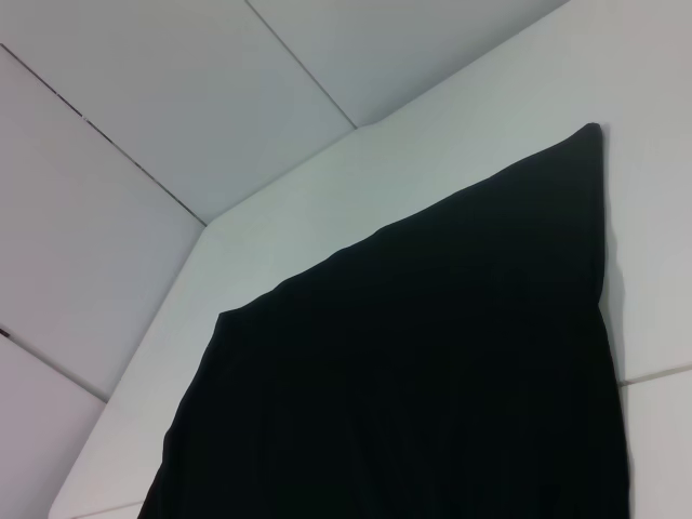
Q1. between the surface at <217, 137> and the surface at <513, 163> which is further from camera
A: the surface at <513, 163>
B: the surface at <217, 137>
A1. B

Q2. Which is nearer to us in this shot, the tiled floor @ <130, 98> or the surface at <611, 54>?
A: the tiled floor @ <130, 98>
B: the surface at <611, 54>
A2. B

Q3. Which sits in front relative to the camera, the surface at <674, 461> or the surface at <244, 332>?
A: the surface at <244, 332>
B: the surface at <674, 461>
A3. B

